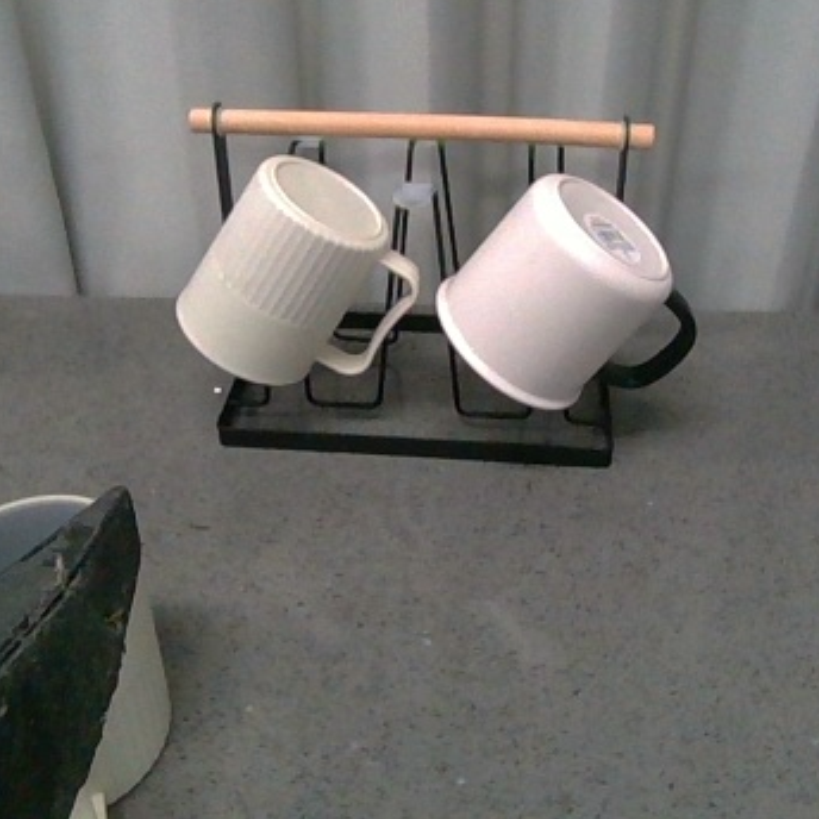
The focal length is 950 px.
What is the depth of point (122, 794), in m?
0.362
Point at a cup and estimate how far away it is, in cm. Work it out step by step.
Location: (301, 241)
Endpoints: (245, 379), (361, 194)
Size in the image = √((361 - 245)² + (379 - 194)²) = 218 px
Actual size ≈ 11.5 cm
Distance = focal length · actual size / size in the image = 950 · 11.5 / 218 = 50.1 cm
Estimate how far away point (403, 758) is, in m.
0.382
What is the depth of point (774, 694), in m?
0.407
